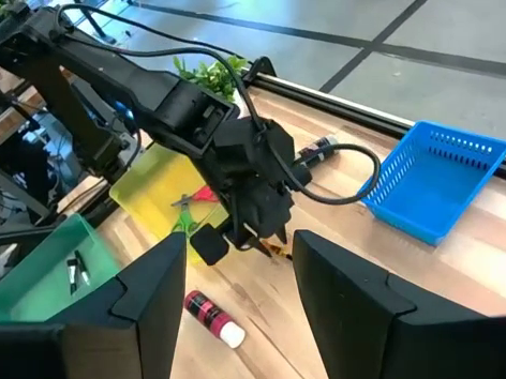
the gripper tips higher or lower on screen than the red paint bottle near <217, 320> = higher
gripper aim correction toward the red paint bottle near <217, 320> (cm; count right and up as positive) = [-0.6, -27.5]
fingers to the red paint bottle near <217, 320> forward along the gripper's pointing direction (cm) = 28.4
